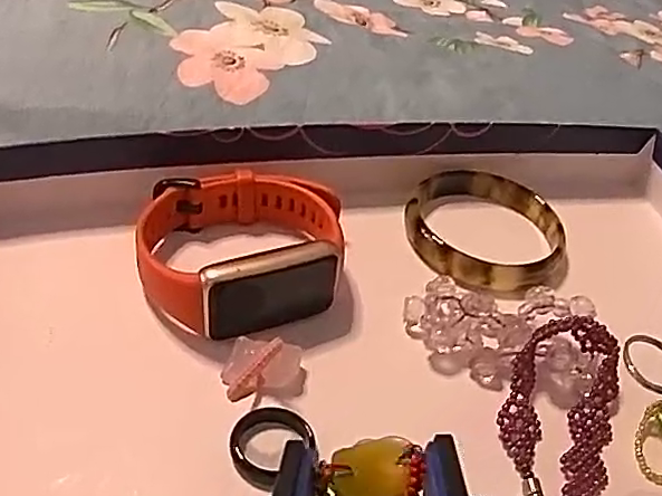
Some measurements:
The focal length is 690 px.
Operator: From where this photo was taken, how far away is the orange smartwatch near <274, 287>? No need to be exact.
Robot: 0.20m
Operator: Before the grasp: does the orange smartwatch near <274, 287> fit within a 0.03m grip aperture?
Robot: no
